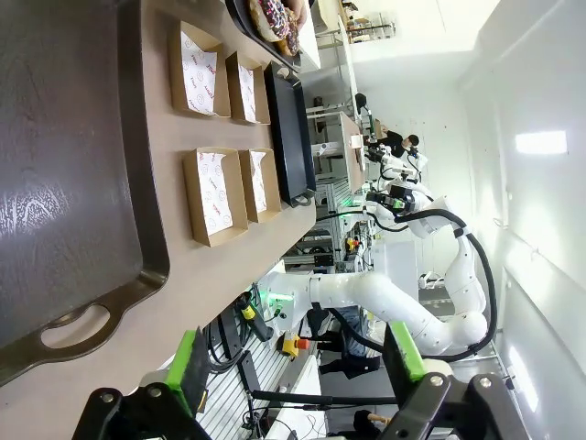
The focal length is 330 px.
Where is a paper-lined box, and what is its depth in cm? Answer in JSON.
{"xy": [214, 185], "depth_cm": 53.8}
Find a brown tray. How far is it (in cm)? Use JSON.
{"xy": [82, 238], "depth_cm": 28.1}
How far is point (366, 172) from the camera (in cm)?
322.7
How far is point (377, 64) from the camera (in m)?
3.924
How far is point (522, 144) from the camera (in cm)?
270.3
